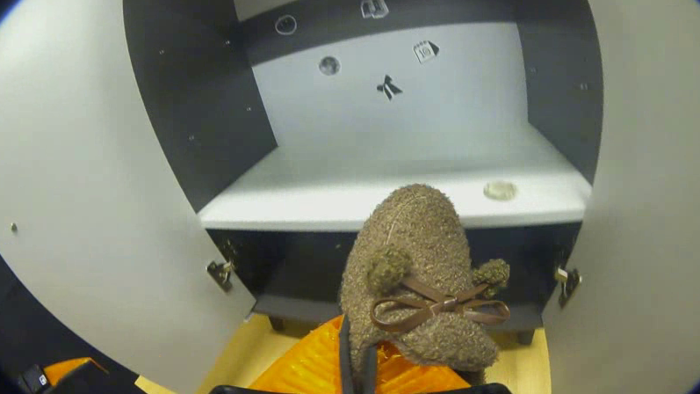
Query: Could you estimate how far the point at (235,155) is from the camera, in cm? Number only.
Result: 46.0
Query: If I'm looking through this camera, how far away is the point at (401,183), in cm? Number only.
Result: 33.1
Query: I'd like the distance from the camera to the point at (567,336). I need it in cm. Number only.
Result: 19.6
Query: Is the point at (343,218) less than 50 centimetres out from the lens? (yes/no)
Result: yes
Query: In this picture, how far from the camera is the point at (270,47), in cm? Number only.
Result: 46.1
Query: For this image, determine the depth of the point at (159,328). I need it in cm. Number only.
Result: 25.3
Query: Estimate how far from the lens the point at (429,40) is. I need it in cm. Number only.
Result: 38.8
